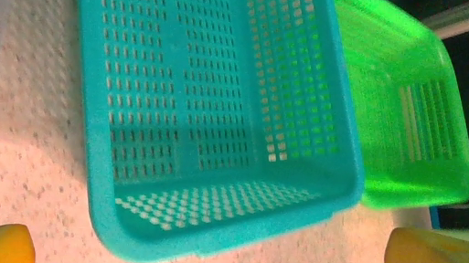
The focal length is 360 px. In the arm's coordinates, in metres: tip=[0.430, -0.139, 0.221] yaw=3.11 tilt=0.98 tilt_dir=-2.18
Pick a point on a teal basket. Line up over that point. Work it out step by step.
Teal basket: at (212, 61)
Spot straight below the gripper: (21, 229)
Offset right in the image: about 0.162 m
Offset up in the image: about 0.173 m
Image right, in the arm's axes = (cos(yaw), sin(yaw)) = (cos(3.11), sin(3.11)) = (-1.000, 0.032)
Image up, in the arm's axes = (-sin(yaw), cos(yaw)) = (-0.032, -1.000)
Move = offset right * image right + offset up * image up = 0.162 * (-1.000, 0.032) + 0.173 * (-0.032, -1.000) = (-0.168, -0.168) m
Target = tip + move = (0.430, -0.139) + (-0.168, -0.168) = (0.262, -0.307) m
Length of the move = sqrt((-0.168)^2 + (-0.168)^2) = 0.238 m
Lined up before the move (within 0.02 m)? 0.238 >= 0.02, so no
